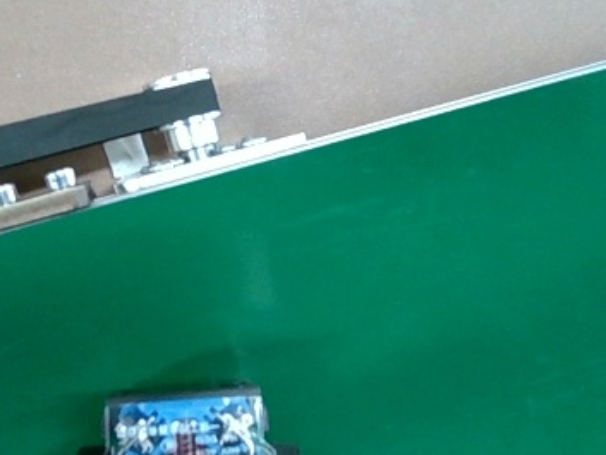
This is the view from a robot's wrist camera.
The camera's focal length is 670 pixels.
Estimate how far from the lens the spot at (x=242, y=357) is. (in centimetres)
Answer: 16.9 cm
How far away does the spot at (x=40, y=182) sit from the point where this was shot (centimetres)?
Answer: 20.3 cm
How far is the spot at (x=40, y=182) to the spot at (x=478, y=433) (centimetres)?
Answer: 14.9 cm
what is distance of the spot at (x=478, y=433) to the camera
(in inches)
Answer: 7.4 in
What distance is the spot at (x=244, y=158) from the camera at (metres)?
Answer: 0.164 m
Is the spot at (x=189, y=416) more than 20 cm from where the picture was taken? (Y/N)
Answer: N
